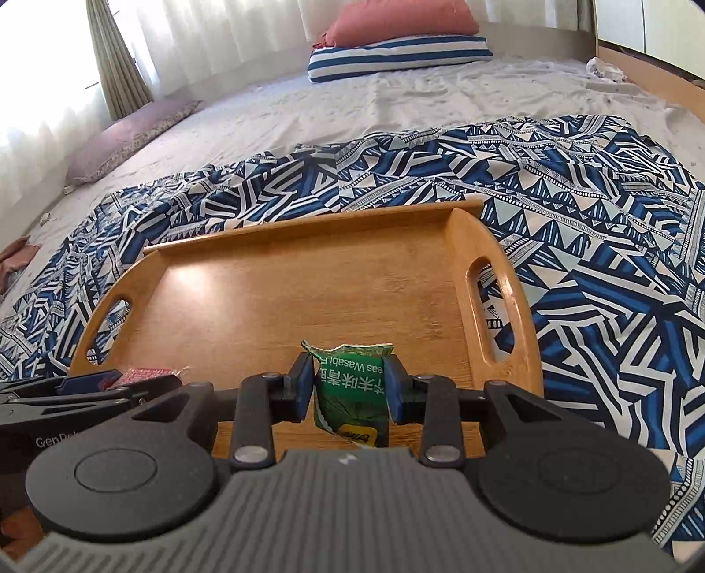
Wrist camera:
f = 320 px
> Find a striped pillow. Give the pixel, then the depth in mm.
column 396, row 53, 907 millimetres
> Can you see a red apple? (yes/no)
No
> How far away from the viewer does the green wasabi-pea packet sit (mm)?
130
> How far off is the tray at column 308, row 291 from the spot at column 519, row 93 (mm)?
698
